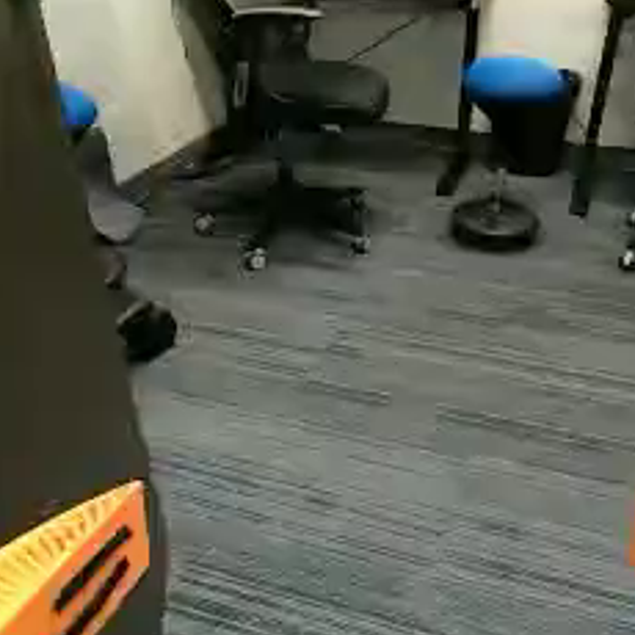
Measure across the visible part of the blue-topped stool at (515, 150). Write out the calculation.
Physical size ≈ 61.1 cm
Edges: (506, 249), (524, 56)
Apparent size = √((524 − 506)² + (249 − 56)²) = 194 px
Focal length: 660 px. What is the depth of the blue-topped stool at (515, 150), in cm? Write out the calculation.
Depth = focal length × physical size / apparent size = 660 × 61.1 / 194 = 207.9 cm
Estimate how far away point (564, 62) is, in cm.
284.0
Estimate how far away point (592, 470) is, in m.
1.453
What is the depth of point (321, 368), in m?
1.742
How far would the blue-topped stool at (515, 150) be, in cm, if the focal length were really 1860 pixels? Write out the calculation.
Depth = focal length × physical size / apparent size = 1860 × 61.1 / 194 = 585.8 cm
